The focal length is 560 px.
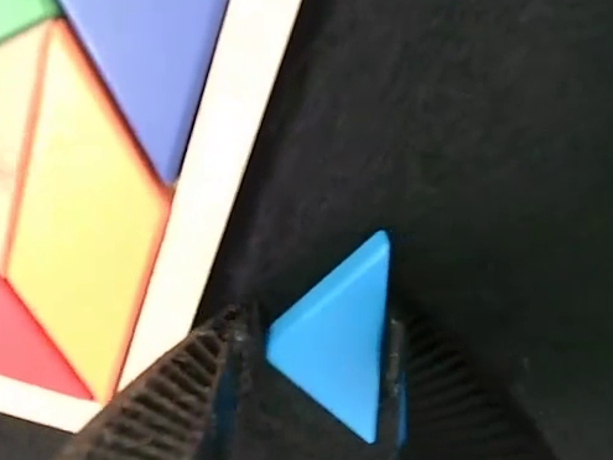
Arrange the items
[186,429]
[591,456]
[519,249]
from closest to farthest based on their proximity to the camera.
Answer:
1. [186,429]
2. [519,249]
3. [591,456]

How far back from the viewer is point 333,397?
0.378 feet

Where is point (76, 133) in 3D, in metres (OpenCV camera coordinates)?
(-0.040, -0.017, 0.099)

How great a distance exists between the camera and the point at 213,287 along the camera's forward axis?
11.8 centimetres

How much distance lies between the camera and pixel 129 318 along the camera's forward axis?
0.113 meters

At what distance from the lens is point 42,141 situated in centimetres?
9.9

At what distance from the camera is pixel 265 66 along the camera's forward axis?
0.313 ft

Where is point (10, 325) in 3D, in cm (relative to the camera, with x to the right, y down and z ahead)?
(-6.0, 1.9, 11.4)

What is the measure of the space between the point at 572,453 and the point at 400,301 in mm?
62

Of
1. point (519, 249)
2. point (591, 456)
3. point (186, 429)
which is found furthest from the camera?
point (591, 456)

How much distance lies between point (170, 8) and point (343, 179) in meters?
0.042

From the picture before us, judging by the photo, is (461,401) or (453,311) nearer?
(461,401)

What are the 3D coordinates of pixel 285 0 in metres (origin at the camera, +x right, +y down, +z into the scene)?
(-0.003, -0.037, 0.092)

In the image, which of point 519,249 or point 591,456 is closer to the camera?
point 519,249

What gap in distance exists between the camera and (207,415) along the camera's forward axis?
0.312 feet

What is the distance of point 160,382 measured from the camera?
3.96 inches

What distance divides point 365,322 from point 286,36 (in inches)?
2.17

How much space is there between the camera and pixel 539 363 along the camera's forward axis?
125 millimetres

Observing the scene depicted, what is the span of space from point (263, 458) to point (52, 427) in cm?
5.0

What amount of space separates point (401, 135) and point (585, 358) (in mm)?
66

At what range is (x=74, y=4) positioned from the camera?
0.090 m

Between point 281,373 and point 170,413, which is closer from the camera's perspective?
point 170,413
